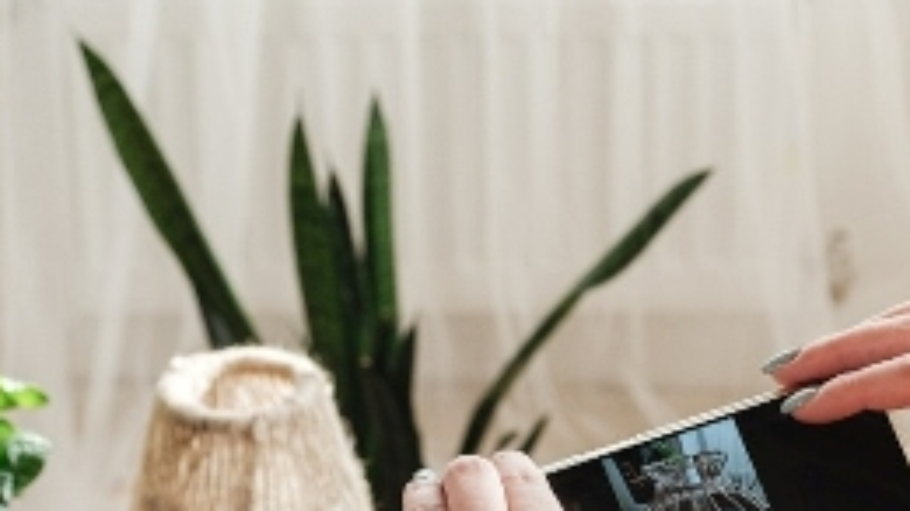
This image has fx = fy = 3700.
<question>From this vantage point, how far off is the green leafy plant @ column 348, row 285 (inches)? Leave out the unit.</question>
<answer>88</answer>
